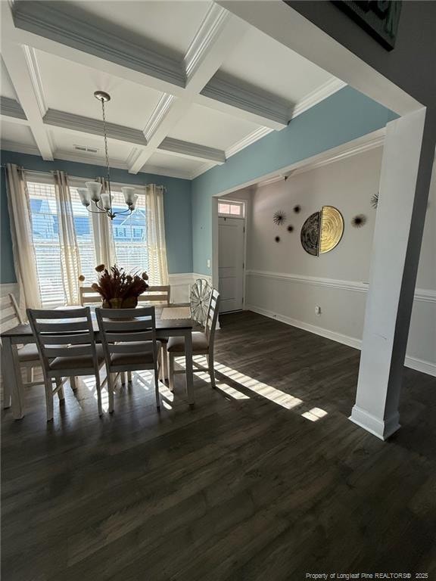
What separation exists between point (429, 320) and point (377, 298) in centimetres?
163

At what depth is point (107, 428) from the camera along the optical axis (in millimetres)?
1963

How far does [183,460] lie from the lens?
1.68m

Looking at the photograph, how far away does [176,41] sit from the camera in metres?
1.75

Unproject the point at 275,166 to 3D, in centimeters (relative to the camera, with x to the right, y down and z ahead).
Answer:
(68, -149, 288)

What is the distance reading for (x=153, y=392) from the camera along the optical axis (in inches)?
97.3

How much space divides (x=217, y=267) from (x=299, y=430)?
9.72ft

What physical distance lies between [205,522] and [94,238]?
12.9ft

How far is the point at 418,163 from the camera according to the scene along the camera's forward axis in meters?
1.50

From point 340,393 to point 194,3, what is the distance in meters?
3.22

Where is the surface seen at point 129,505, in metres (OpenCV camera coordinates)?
(-0.51, 1.23, 1.38)

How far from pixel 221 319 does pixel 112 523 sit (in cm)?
372

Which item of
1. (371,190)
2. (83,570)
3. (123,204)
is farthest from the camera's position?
(123,204)

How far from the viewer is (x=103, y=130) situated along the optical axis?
9.34 feet

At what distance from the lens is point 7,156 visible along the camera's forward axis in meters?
3.37

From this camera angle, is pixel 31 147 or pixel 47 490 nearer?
pixel 47 490

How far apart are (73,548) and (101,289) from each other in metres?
1.68

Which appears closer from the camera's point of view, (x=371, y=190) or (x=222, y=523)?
(x=222, y=523)

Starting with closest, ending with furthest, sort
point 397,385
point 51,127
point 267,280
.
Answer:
1. point 397,385
2. point 51,127
3. point 267,280

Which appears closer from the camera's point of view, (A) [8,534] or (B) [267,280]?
(A) [8,534]

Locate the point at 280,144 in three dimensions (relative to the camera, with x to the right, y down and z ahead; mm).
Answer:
(723, -1686, 2785)

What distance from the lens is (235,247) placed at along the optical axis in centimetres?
530

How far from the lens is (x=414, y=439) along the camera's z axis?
185 cm
